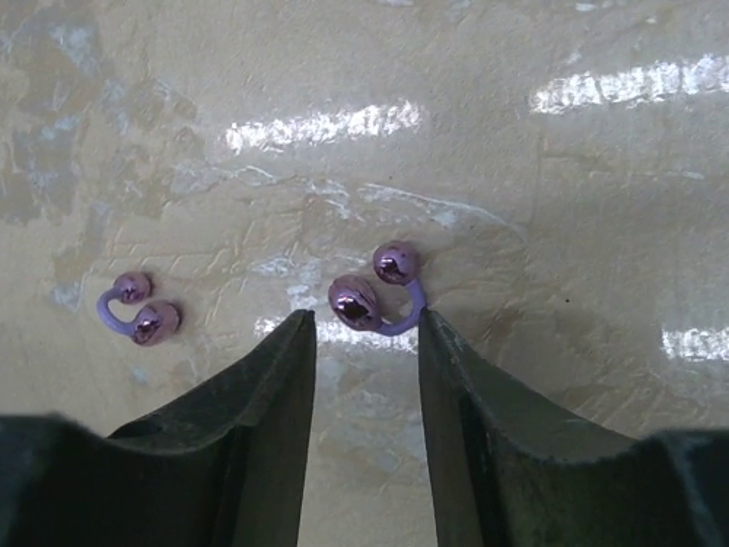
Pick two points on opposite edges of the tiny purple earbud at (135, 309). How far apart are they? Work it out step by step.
Real size ≈ 2.7 cm
Edge pixels: (112, 286), (165, 339)
Size in the image = √((165 - 112)² + (339 - 286)²) = 75 px
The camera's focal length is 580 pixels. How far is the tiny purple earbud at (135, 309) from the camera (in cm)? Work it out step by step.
Depth = focal length × real size / size in the image = 580 × 2.7 / 75 = 20.9 cm
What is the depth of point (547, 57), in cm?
15.1
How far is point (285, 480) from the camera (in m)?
0.094
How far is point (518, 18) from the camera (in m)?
0.153
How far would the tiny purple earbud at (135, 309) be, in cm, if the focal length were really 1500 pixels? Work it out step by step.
Depth = focal length × real size / size in the image = 1500 × 2.7 / 75 = 54.0 cm
